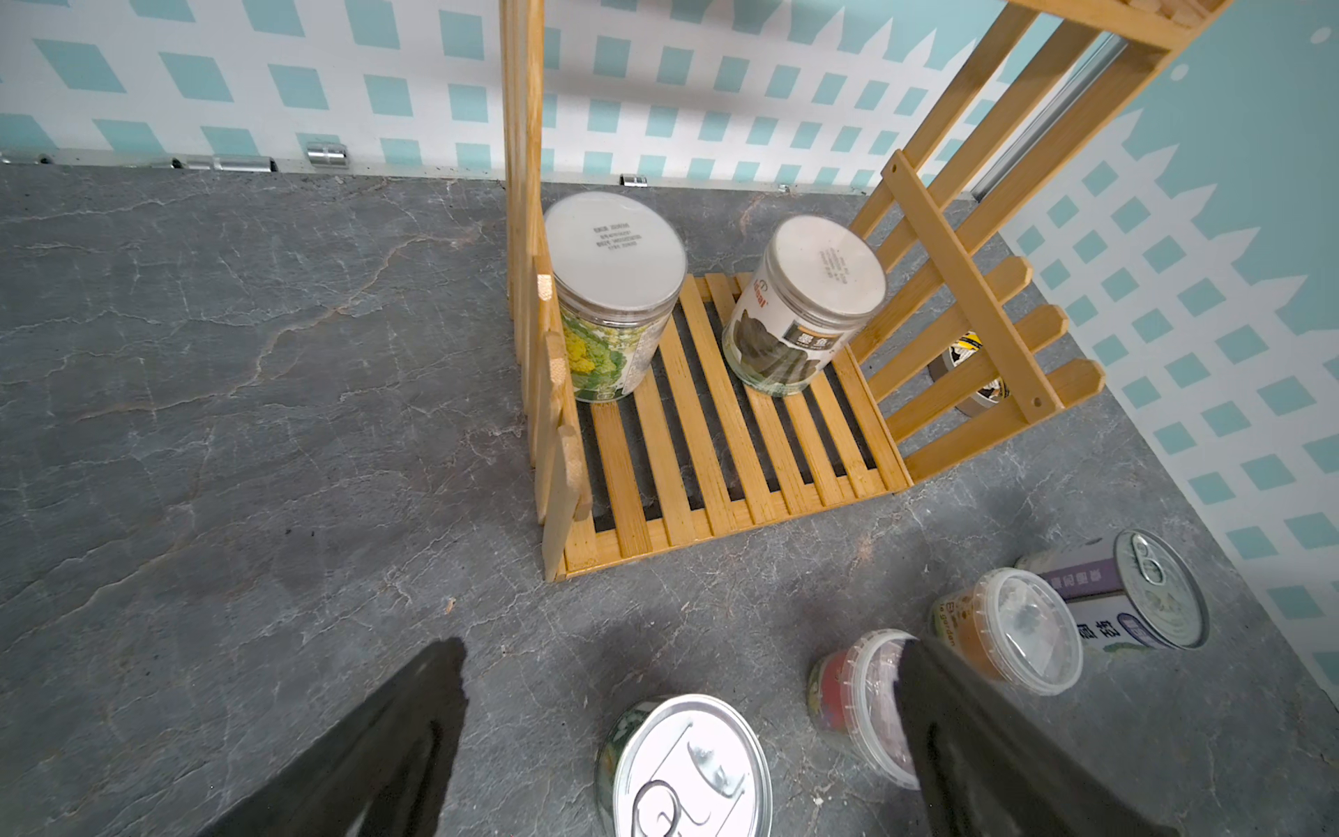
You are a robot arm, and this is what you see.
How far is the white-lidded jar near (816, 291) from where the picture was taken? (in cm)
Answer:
30
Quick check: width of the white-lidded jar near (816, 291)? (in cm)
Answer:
8
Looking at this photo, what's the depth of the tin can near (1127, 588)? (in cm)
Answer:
31
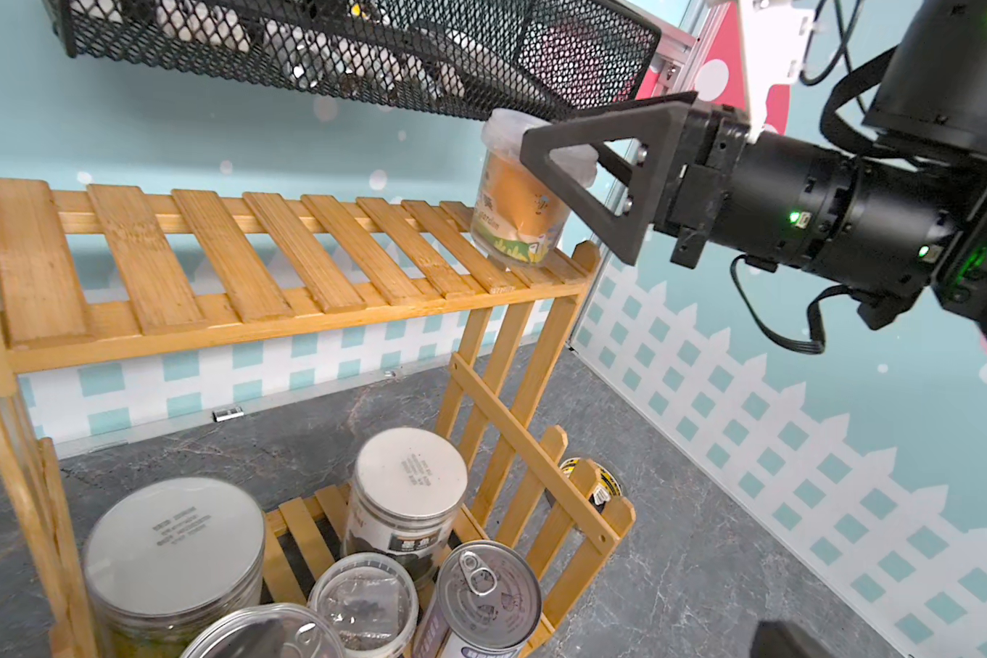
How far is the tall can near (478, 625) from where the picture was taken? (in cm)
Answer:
31
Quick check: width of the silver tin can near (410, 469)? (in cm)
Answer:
8
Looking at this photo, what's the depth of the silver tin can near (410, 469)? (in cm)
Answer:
36
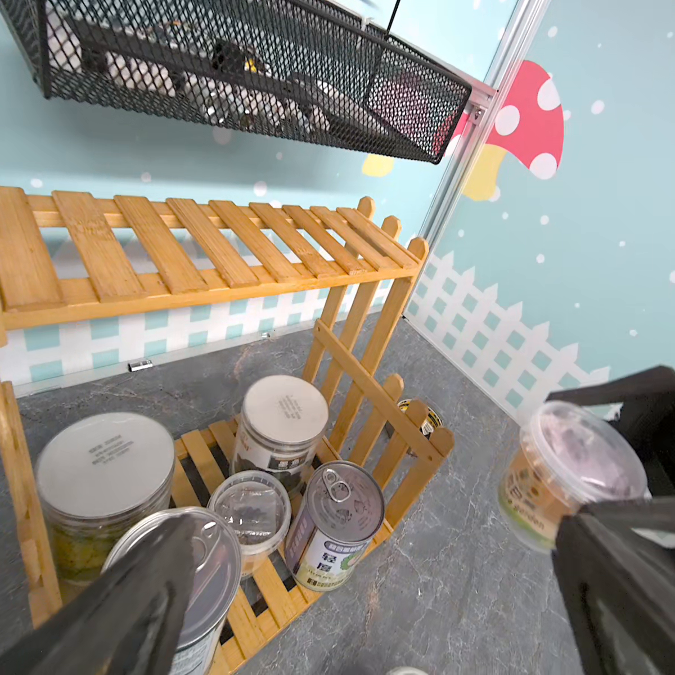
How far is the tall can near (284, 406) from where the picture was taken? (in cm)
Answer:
37
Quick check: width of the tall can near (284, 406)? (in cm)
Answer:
7
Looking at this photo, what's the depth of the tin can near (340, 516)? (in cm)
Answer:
33
